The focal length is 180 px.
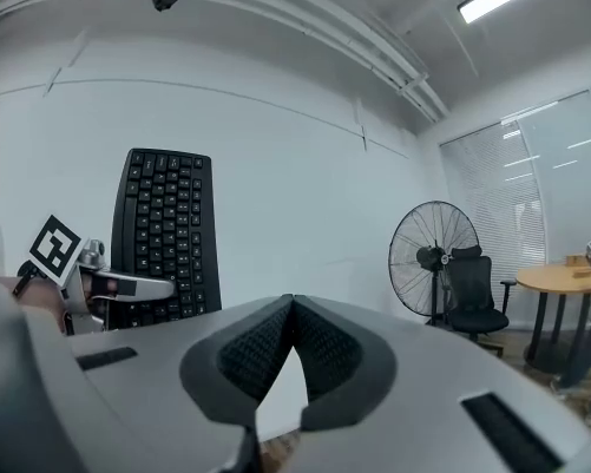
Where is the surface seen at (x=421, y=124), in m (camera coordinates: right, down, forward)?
(1.794, -1.517, 1.900)

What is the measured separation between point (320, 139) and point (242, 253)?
37.42 inches

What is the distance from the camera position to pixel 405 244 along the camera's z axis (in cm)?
105.5

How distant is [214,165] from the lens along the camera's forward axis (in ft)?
2.712

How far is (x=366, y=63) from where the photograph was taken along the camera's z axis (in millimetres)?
1026

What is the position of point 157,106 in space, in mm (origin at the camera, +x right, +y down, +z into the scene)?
(-746, -672, 655)

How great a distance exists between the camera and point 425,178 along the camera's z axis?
2015 mm

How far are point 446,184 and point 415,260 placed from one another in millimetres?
1504

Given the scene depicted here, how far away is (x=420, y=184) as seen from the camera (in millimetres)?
1923

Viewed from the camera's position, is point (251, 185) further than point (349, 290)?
No

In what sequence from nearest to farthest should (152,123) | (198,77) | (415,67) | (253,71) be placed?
(152,123)
(198,77)
(253,71)
(415,67)

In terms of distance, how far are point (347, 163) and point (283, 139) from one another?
0.556 m

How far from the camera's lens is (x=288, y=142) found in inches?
41.16

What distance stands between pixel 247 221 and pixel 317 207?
18.61 inches

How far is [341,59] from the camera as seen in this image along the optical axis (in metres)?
1.411

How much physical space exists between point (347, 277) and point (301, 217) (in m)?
0.554

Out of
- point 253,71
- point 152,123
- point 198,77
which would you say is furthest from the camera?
point 253,71

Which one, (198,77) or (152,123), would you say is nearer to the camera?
(152,123)

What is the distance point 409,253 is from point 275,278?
2.849 ft

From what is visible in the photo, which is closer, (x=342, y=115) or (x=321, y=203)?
(x=321, y=203)

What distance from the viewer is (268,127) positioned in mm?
979

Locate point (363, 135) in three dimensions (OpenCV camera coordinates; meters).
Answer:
(0.639, -0.921, 1.424)

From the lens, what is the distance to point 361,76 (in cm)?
154.8
